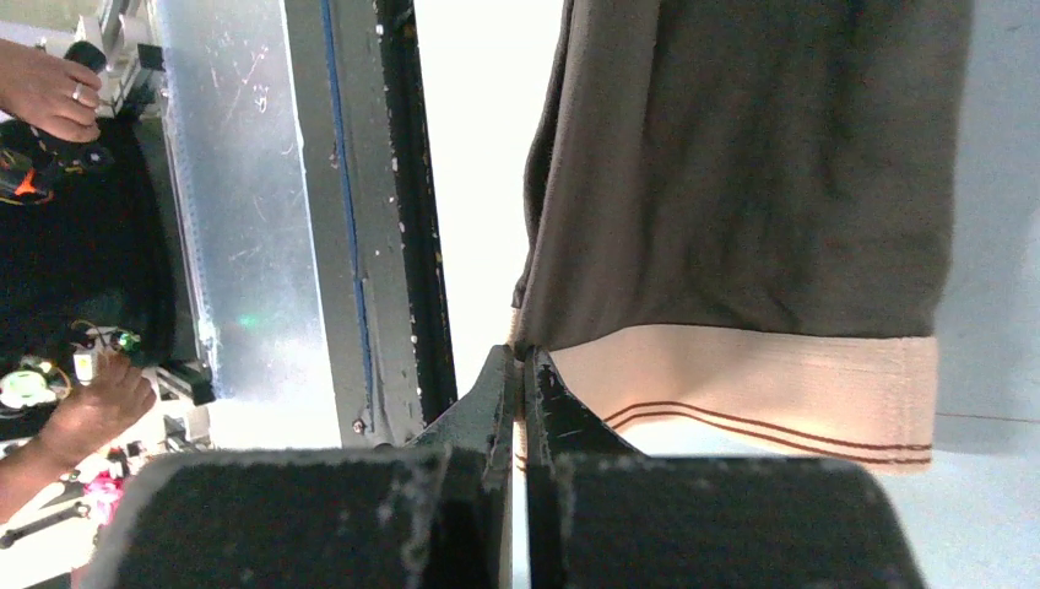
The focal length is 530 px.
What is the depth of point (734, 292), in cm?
17.1
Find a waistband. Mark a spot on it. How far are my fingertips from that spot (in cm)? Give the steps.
Where the fingertips would meet: at (522, 357), depth ~ 14.9 cm
Waistband: at (759, 381), depth ~ 16.8 cm
Forward = object depth - fingertip depth = 16.8 - 14.9 = 1.9 cm
Right of the fingertips ~ 7.6 cm
Down from the fingertips ~ 1.0 cm
Distance = sqrt(forward**2 + right**2 + down**2) = sqrt(1.9**2 + 7.6**2 + 1.0**2) = 7.9 cm
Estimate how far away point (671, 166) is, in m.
0.17
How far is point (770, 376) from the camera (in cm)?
16.6
